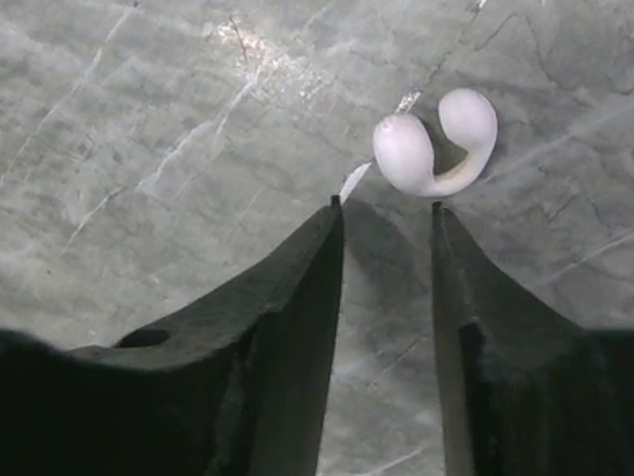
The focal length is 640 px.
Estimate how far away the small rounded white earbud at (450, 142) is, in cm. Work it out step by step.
True size ~ 2.8 cm
Edge pixels: (381, 170), (496, 125)
Apparent size = sqrt((496 - 381)**2 + (170 - 125)**2) = 123 px
Distance from the camera = focal length * true size / apparent size = 640 * 2.8 / 123 = 14.6 cm
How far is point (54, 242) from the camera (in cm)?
16.7
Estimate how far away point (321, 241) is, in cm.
11.8
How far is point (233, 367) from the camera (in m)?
0.063
